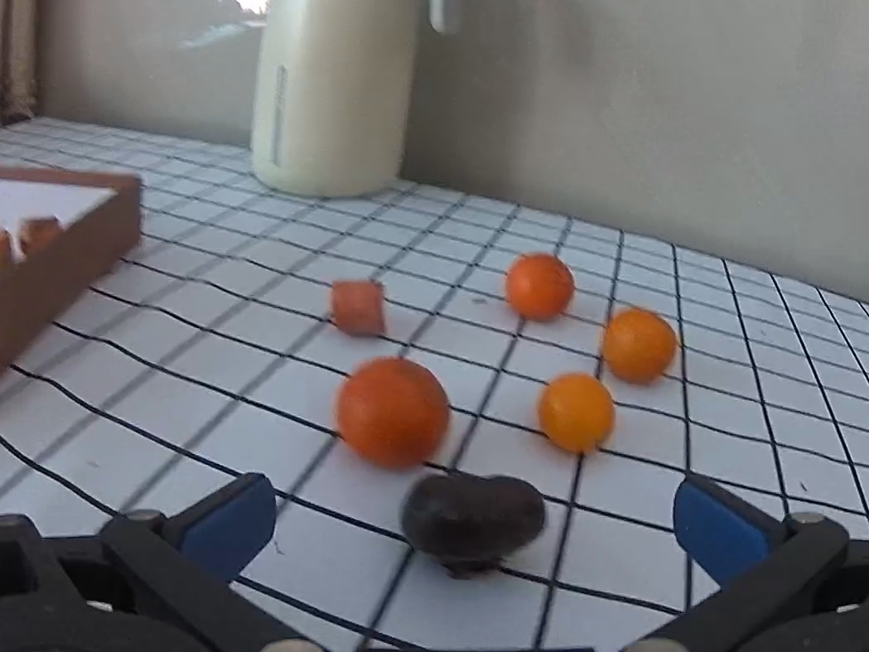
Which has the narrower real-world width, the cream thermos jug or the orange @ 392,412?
orange
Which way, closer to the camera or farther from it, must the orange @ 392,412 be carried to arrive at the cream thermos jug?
farther
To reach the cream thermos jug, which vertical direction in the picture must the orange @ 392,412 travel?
up
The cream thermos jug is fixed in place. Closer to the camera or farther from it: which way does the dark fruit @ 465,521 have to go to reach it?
farther
